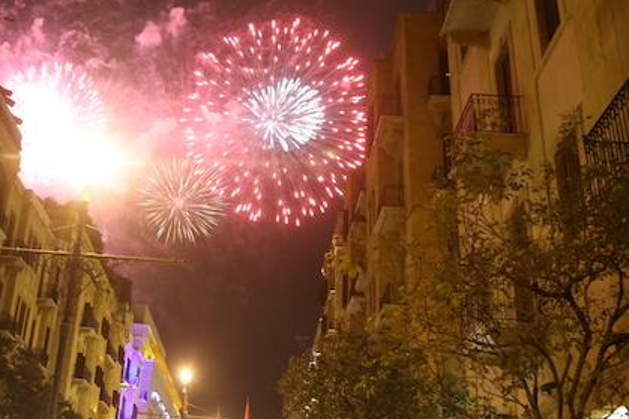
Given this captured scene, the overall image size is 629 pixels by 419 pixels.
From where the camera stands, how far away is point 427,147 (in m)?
33.0

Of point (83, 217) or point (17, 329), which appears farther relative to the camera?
point (17, 329)

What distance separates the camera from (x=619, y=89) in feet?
42.5

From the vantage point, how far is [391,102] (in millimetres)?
36511

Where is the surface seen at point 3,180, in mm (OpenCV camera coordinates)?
(-14437, -1290, 36293)

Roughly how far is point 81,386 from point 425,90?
32942 millimetres

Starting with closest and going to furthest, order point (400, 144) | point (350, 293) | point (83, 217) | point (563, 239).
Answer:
point (563, 239) < point (83, 217) < point (400, 144) < point (350, 293)

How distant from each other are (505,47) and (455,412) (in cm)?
1259

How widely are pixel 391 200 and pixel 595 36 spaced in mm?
20201

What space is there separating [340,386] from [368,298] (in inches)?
685

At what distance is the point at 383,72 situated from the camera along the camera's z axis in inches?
1538

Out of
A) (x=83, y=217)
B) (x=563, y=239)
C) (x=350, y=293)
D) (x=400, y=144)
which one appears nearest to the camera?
(x=563, y=239)

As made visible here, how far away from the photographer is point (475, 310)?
35.9 ft

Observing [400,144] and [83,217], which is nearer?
[83,217]

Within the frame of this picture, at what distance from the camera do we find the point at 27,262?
40.6 m

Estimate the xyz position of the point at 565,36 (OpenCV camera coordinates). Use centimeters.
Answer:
(487, -341, 1653)

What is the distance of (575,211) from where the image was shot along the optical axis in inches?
383

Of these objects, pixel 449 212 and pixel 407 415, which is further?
pixel 407 415

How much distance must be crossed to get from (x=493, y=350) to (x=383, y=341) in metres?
3.32

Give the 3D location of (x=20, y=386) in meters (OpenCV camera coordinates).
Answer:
(-11.69, 7.07, 31.57)

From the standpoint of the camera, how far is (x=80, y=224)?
18743 mm

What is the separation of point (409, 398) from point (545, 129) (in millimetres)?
7191

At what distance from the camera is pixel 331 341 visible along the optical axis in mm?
22864
